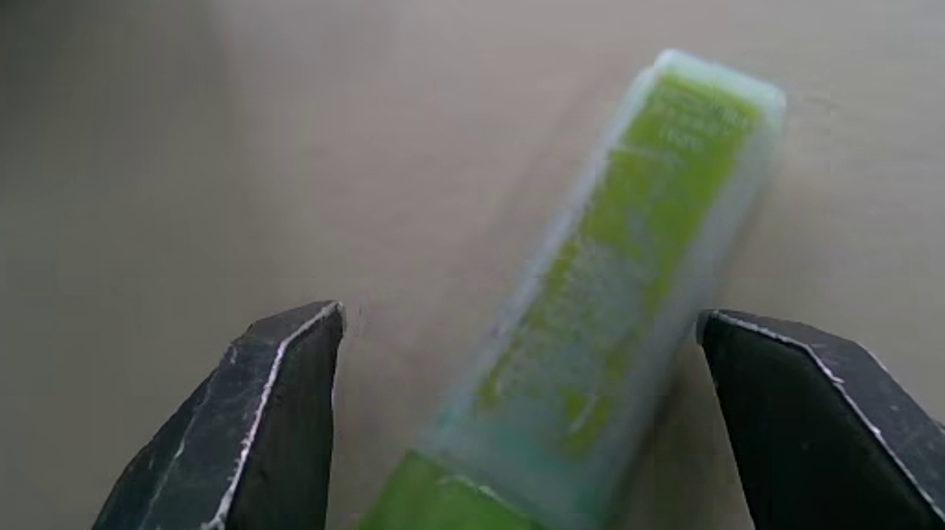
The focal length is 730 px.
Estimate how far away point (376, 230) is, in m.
0.125
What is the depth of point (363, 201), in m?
0.128
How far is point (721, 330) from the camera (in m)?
0.099
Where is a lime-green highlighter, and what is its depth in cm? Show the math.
Position in the image: (597, 322)
Edge pixels: (501, 326), (651, 420)
Size in the image = √((651 − 501)² + (420 − 326)²) = 177 px
Real size ≈ 2.4 cm
Depth = focal length × real size ÷ size in the image = 730 × 2.4 ÷ 177 = 9.9 cm
